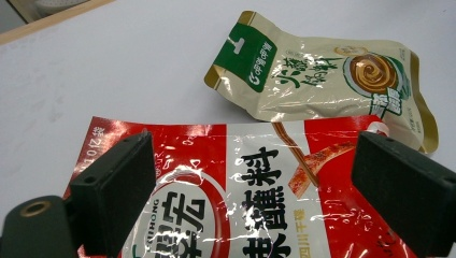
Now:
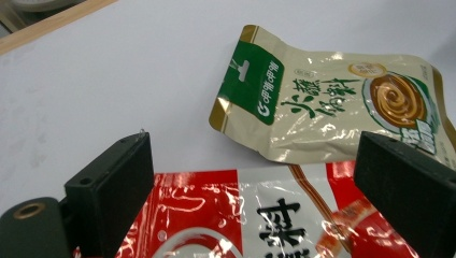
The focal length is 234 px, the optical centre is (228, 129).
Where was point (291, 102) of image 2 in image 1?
[280, 76]
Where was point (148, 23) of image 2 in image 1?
[160, 11]
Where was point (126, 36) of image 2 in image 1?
[139, 21]
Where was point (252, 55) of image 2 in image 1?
[248, 34]
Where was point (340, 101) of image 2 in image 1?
[323, 74]
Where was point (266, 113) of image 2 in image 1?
[256, 82]
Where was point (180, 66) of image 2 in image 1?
[184, 46]
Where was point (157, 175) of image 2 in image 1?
[157, 127]
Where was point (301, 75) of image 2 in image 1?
[291, 55]
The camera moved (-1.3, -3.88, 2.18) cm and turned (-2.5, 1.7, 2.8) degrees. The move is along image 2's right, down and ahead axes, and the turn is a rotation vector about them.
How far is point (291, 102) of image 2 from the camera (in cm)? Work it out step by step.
In image 1: (280, 76)
Lens distortion: small
Corrected for the turn = (280, 76) rotated by (2.5, -1.7, -2.8) degrees = (270, 63)
Shift in y = 63 - 102 = -39 px
Pixels from centre = 63 - 129 = -66 px
Depth = (focal length × move down - pixels from centre × move ahead) / shift = (234 × (-3.88) - (-66) × 2.18) / (-39) = (-907.92 - (-143.88)) / (-39) = -764.04 / (-39) = 19.6 cm
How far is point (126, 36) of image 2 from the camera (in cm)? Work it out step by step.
In image 1: (139, 21)
Lens distortion: small
Corrected for the turn = (139, 21) rotated by (2.5, -1.7, -2.8) degrees = (123, 12)
Shift in y = 12 - 36 = -24 px
Pixels from centre = 12 - 129 = -117 px
Depth = (focal length × move down - pixels from centre × move ahead) / shift = (234 × (-3.88) - (-117) × 2.18) / (-24) = (-907.92 - (-255.06)) / (-24) = -652.86 / (-24) = 27.2 cm
